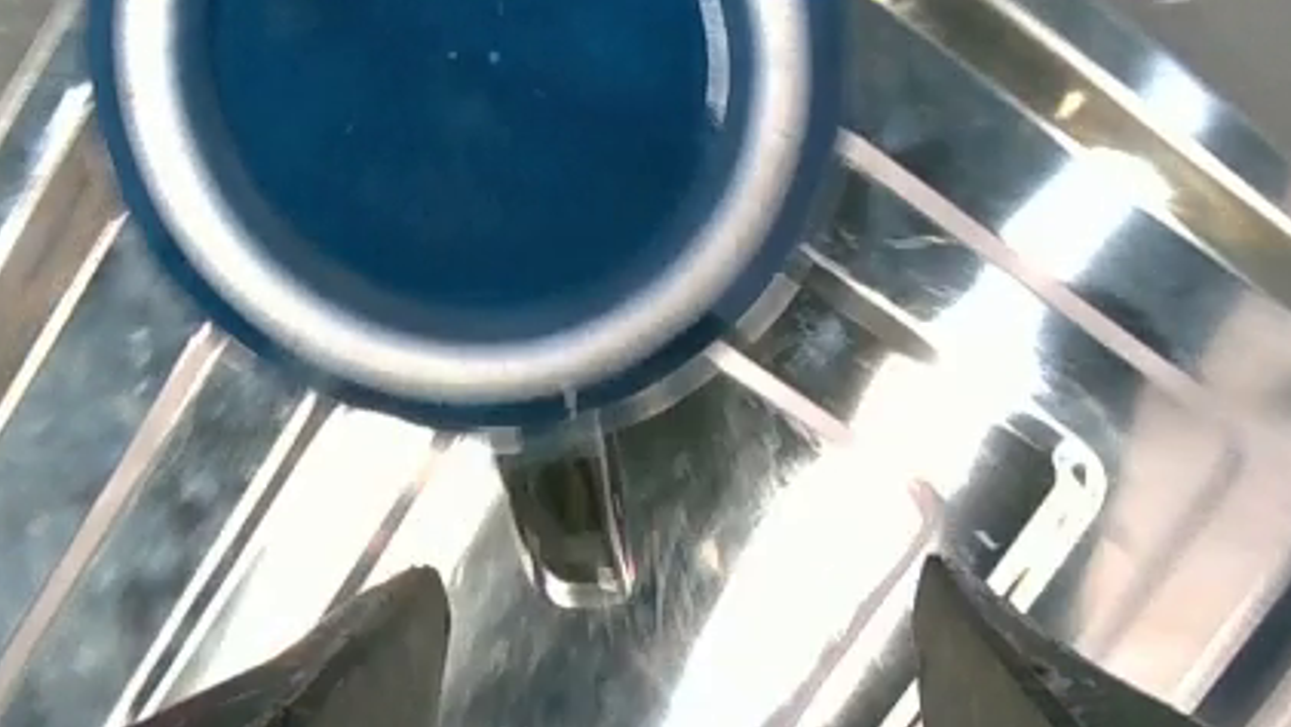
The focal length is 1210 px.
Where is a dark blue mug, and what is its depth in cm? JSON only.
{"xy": [467, 38], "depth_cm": 12.5}
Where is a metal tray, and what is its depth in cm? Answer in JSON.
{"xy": [1203, 391], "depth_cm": 22.9}
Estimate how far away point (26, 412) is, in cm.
20.7
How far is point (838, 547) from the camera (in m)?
0.228
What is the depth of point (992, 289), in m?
0.221
